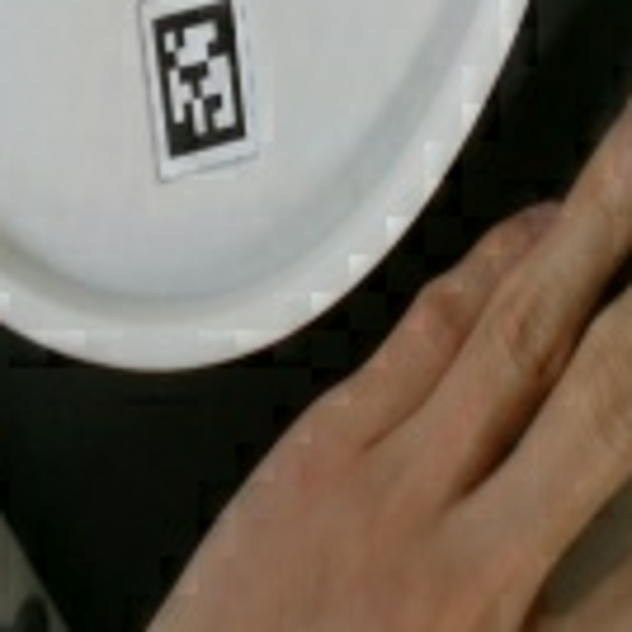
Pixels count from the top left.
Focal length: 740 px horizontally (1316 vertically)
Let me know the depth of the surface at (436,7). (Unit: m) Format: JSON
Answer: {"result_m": 0.186}
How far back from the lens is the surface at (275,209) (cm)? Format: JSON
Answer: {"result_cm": 19.2}
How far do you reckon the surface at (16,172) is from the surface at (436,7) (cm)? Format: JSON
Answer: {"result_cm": 10.9}
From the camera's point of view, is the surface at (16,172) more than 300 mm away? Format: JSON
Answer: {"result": false}
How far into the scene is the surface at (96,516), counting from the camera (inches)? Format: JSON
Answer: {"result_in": 8.3}
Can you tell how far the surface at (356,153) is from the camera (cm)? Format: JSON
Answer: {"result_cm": 19.2}
